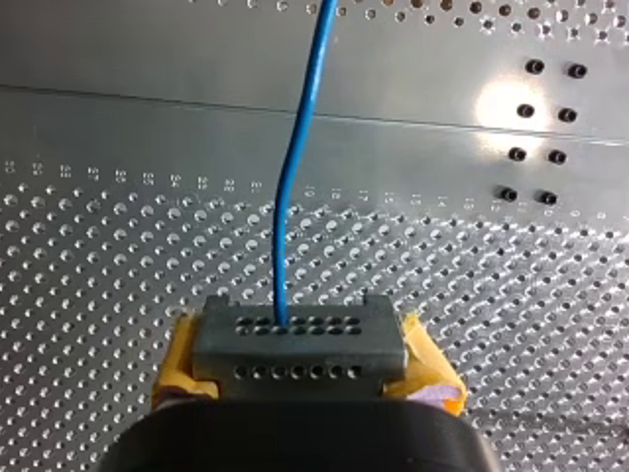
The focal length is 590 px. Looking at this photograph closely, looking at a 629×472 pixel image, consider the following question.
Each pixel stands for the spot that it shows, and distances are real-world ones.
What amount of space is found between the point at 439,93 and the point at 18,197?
0.316 m

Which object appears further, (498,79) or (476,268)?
(476,268)

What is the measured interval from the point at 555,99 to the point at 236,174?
0.764 ft

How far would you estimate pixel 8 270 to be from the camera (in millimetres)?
447

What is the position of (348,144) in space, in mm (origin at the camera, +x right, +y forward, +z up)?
(25, 433, 66)

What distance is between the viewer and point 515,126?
43.6 centimetres

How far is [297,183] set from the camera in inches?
17.30

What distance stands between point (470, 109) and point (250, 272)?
0.202m

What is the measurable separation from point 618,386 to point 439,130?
0.872 feet

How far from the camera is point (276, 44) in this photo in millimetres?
411

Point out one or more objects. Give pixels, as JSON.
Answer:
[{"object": "cable", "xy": [301, 148]}]

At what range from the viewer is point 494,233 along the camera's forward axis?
45.8 cm

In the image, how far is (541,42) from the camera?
16.54 inches

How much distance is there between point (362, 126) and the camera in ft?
1.411

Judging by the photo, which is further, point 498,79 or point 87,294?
point 87,294

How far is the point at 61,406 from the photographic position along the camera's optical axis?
1.585ft

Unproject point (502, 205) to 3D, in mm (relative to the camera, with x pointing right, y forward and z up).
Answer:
(140, 452, 23)

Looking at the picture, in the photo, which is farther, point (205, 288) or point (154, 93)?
point (205, 288)
